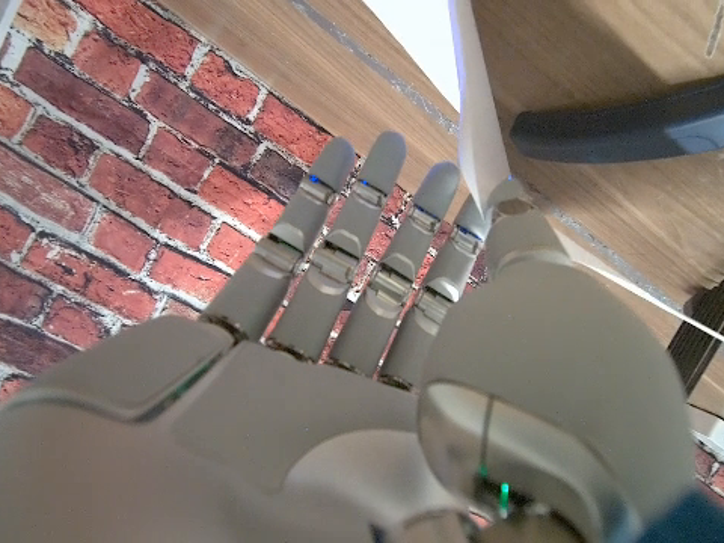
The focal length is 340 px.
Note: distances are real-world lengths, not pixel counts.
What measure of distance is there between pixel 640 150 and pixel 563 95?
58 millimetres

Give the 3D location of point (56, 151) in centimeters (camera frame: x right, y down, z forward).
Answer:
(-44.2, -16.1, 53.5)

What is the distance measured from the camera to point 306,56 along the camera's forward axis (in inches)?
15.14

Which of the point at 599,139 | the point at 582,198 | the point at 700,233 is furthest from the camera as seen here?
the point at 582,198

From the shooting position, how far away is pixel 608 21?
15.5 cm

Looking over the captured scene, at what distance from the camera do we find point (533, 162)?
29.8cm

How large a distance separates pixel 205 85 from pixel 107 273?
12.12 inches

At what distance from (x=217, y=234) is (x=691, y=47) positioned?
56.3 centimetres

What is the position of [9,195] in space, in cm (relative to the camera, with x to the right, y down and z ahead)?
(-50.2, -10.0, 53.0)

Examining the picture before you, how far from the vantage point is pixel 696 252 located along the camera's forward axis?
0.253m

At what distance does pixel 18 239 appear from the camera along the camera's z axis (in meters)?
0.533

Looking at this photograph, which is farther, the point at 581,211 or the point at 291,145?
the point at 291,145

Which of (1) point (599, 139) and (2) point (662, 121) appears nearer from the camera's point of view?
(2) point (662, 121)

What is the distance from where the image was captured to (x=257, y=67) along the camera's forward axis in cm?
50.8

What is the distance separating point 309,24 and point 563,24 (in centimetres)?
23.4

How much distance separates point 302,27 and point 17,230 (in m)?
0.509

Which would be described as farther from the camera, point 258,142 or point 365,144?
point 258,142

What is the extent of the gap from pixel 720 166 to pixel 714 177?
0.011m

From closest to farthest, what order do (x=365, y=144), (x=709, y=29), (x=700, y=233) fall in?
1. (x=709, y=29)
2. (x=700, y=233)
3. (x=365, y=144)

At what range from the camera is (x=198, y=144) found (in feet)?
1.826

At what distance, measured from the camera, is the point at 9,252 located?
533mm

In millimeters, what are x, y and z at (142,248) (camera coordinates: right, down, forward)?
(-335, -32, 550)

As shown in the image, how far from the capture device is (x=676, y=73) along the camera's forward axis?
0.503 ft
